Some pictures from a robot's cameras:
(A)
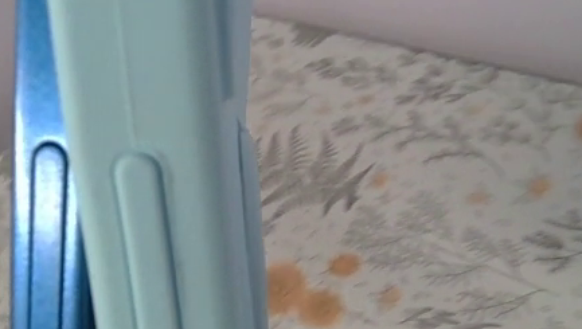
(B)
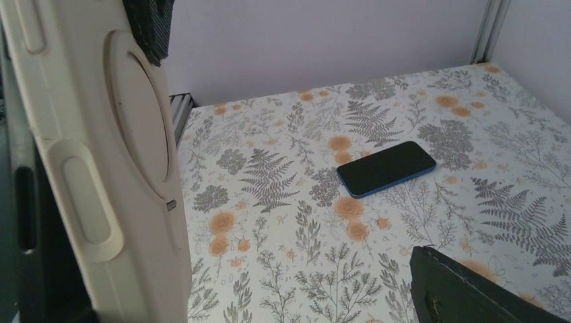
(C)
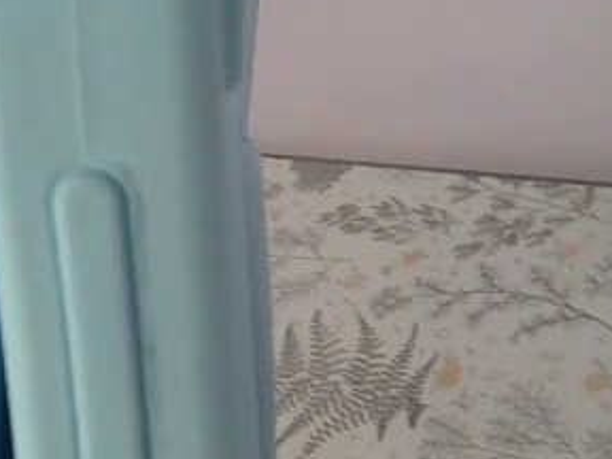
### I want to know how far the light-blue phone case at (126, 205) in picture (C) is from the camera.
approx. 42 mm

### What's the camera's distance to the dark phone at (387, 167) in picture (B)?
approx. 466 mm

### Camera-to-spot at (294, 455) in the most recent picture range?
approx. 515 mm

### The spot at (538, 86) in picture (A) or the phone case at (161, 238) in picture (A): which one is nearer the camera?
the phone case at (161, 238) in picture (A)

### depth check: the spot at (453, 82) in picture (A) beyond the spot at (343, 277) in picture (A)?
yep

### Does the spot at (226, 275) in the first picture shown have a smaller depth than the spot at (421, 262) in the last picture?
yep

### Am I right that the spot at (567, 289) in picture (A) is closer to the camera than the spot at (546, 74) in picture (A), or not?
yep

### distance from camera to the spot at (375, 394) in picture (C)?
approx. 520 mm

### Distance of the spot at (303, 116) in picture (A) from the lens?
approx. 560 mm

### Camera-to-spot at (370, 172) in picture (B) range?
approx. 464 mm

